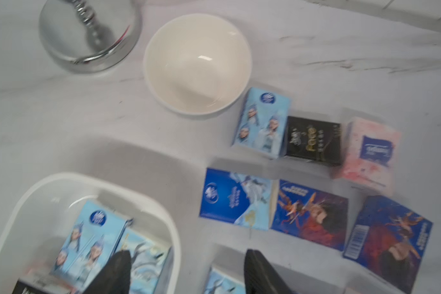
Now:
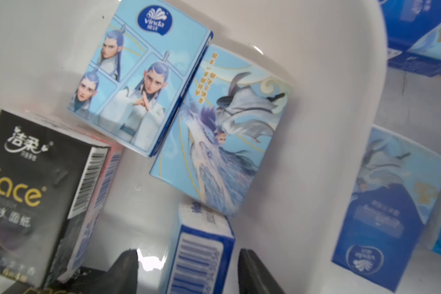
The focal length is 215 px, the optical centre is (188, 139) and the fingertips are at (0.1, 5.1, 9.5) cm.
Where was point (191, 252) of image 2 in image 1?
out of view
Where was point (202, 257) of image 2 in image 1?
out of view
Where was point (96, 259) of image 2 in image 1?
out of view
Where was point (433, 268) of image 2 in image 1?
out of view
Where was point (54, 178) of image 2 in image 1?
out of view
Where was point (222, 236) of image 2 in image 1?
out of view
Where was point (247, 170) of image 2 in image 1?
out of view
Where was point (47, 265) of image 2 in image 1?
out of view
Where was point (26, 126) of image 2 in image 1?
[29, 287]
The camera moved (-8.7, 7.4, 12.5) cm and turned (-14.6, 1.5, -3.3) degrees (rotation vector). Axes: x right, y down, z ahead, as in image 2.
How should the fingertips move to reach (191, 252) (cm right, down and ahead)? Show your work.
In image 1: out of view, so can't triangulate
Estimated depth ≈ 8.7 cm
Right of the camera ≈ 0.1 cm
Down from the camera ≈ 4.2 cm
From the fingertips = (right, down, depth) − fingertips = (0.1, 4.2, 8.7) − (0.1, 5.1, 9.5) = (0.0, -0.9, -0.8) cm
If I closed now, would that point be between the fingertips? maybe
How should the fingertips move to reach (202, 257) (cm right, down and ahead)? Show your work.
In image 1: out of view, so can't triangulate
Estimated depth ≈ 8.7 cm
Right of the camera ≈ 0.6 cm
Down from the camera ≈ 4.4 cm
From the fingertips = (right, down, depth) − fingertips = (0.6, 4.4, 8.7) − (0.1, 5.1, 9.5) = (0.5, -0.7, -0.8) cm
If I closed now, would that point be between the fingertips? yes
